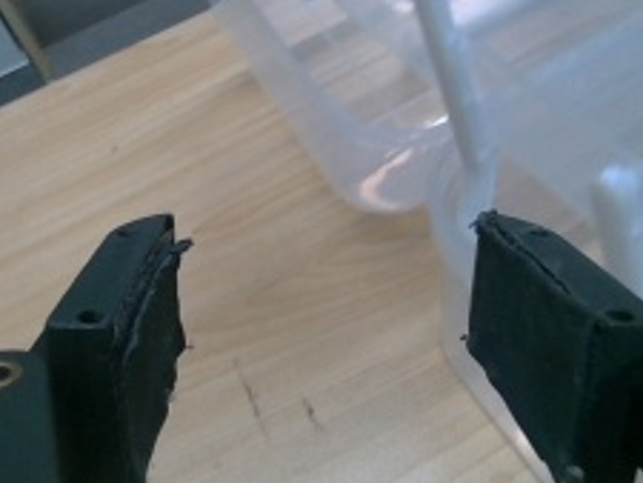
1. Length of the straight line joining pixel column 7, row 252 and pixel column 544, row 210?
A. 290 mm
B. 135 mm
A. 290 mm
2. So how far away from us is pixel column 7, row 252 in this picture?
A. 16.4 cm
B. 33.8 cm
B. 33.8 cm
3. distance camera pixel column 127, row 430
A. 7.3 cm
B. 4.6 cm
A. 7.3 cm
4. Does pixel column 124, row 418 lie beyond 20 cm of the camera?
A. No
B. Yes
A. No
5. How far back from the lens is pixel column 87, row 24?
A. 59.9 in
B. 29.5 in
A. 59.9 in
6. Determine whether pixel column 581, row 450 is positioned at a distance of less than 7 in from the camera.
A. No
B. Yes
B. Yes
